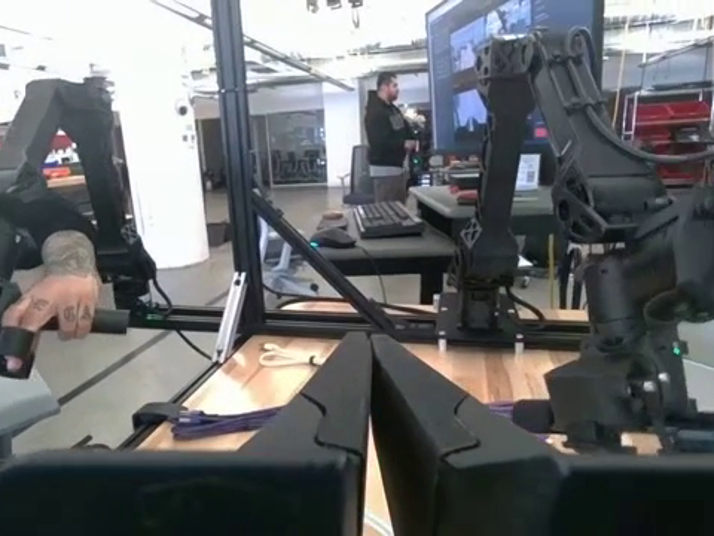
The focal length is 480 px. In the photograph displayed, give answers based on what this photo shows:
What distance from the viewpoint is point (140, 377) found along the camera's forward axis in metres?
2.462

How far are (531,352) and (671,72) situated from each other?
4.900 m

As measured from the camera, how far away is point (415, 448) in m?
0.071

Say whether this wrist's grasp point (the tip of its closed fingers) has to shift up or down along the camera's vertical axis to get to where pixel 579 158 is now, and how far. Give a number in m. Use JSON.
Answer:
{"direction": "up", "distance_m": 0.109}

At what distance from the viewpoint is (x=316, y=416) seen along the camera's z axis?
68mm

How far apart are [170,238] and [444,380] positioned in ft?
14.575

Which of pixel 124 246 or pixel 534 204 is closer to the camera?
pixel 124 246

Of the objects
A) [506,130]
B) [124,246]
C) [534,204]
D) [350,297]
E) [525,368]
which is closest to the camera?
[506,130]

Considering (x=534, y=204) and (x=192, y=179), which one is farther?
(x=192, y=179)

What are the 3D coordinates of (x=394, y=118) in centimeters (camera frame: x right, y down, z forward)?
(29.2, -118.1, 388.0)

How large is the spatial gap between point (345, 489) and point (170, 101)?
4418 mm

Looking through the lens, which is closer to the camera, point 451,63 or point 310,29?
point 451,63

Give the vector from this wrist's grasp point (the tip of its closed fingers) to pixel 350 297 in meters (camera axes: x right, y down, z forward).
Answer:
(-0.015, 0.025, 0.639)

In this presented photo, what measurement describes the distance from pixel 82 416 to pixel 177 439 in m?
1.955

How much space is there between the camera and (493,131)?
1.972 feet

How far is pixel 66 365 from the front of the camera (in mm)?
2610

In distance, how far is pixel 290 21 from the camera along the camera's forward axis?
4.673 meters

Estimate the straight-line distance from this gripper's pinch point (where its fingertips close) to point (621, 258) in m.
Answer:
0.323

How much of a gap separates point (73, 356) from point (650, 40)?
517.3 cm

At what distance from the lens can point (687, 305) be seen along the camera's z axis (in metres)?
0.315

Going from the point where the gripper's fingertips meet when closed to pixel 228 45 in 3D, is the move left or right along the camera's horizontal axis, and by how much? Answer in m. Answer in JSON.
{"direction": "left", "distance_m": 0.189}

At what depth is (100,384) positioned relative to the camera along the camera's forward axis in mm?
2393

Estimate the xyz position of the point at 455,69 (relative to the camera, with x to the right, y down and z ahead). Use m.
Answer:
(0.256, -0.520, 1.296)

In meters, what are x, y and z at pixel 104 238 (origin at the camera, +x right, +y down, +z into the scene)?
(-0.428, -0.049, 0.795)

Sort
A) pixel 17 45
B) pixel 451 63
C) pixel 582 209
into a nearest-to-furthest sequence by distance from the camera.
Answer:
1. pixel 582 209
2. pixel 451 63
3. pixel 17 45

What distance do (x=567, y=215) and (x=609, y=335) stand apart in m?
0.108

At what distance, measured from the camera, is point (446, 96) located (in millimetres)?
1349
